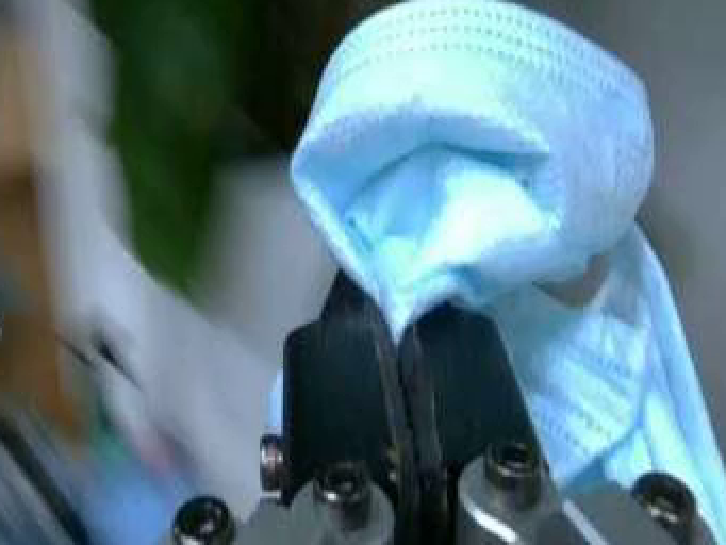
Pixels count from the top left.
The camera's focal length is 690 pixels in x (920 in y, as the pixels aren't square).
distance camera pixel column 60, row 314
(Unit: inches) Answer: roughly 47.7 inches
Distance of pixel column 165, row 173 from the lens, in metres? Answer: roughly 0.587 metres
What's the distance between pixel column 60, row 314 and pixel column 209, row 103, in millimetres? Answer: roughly 832 millimetres
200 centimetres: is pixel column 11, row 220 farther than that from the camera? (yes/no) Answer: no
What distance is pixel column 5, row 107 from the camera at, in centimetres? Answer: roughly 109.0 centimetres
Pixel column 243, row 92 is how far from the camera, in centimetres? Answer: roughly 55.3 centimetres
